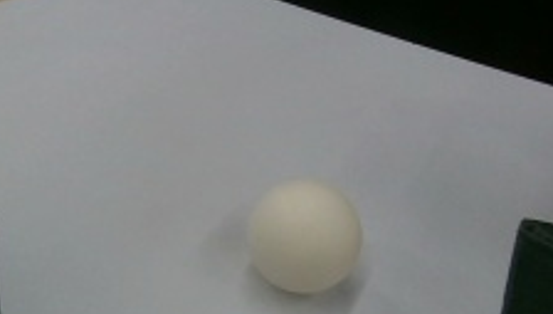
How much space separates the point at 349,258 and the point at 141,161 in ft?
0.367

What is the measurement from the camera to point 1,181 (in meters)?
0.217

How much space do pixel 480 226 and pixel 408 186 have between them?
36 mm

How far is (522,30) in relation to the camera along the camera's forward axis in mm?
725

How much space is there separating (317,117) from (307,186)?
126mm

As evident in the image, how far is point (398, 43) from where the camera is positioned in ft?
1.382

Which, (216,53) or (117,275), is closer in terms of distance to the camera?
(117,275)

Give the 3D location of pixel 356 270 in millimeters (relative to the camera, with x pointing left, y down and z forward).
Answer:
(-31, 45, 215)

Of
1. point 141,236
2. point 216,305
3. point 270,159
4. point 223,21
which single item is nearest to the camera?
point 216,305

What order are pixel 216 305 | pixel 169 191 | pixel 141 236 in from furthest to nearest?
1. pixel 169 191
2. pixel 141 236
3. pixel 216 305

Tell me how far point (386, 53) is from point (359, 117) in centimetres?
10.0

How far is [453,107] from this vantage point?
1.138 feet

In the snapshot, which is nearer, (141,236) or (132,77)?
(141,236)

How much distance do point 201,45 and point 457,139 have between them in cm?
17.0

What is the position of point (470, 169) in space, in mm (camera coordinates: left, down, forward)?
(-97, 7, 292)

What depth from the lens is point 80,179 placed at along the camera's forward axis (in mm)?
228

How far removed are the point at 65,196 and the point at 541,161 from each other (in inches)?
9.75

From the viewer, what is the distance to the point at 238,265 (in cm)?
20.4

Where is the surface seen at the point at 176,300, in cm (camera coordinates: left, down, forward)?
(3.6, 5.1, 18.4)

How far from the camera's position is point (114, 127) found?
266 millimetres

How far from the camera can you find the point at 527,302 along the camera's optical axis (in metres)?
0.083

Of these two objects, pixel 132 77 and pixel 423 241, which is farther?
pixel 132 77

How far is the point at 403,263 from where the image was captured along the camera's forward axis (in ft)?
0.734
